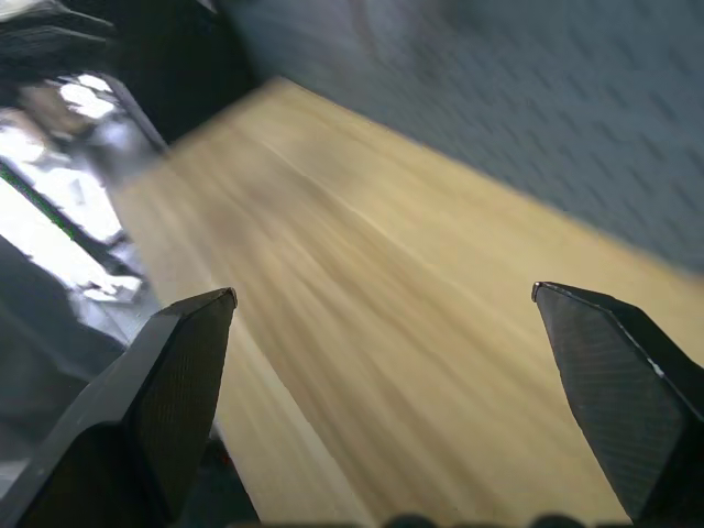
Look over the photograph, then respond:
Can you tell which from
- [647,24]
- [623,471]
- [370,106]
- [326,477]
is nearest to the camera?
[623,471]

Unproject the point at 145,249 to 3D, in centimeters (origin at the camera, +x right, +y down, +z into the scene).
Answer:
(-21.0, -1.5, 45.2)

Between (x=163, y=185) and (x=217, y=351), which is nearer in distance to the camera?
(x=217, y=351)

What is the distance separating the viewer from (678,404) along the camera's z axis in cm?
6.1

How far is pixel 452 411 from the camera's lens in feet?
0.835

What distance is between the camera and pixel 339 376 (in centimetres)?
29.0

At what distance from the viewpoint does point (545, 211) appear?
0.331m

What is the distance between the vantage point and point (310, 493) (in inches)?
9.73

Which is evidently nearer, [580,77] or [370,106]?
[580,77]

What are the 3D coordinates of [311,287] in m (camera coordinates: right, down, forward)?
(-0.027, 0.019, 0.348)

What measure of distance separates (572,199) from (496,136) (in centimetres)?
7.2

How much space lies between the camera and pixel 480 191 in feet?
1.183

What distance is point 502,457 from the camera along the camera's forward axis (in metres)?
0.232

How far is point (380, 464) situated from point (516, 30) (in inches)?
10.61

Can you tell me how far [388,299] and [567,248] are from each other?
13.2cm

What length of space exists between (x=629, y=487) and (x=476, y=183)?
322 mm

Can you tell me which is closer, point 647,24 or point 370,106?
point 647,24

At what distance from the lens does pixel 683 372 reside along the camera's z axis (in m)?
0.065

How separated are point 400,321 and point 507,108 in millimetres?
168

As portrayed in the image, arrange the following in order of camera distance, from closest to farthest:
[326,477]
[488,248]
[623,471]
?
[623,471]
[326,477]
[488,248]

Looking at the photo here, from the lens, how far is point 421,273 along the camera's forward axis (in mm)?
325

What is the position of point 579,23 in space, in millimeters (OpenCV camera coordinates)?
(124, -127, 226)

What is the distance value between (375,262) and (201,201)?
0.243 meters
